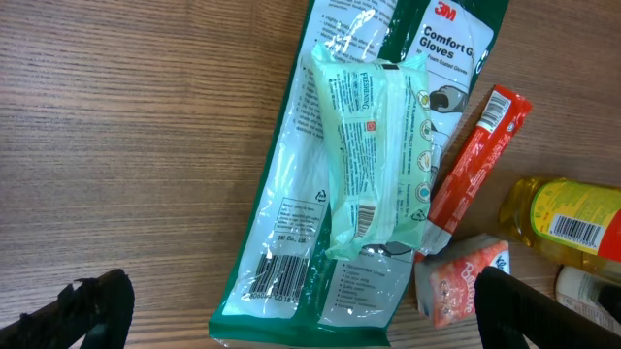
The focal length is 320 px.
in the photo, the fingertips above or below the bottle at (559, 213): below
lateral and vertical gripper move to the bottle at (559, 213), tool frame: 7.2 inches to the right and 2.2 inches down
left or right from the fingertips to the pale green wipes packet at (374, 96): right
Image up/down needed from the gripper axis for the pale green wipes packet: up
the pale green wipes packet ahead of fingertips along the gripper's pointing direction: 4.3 inches
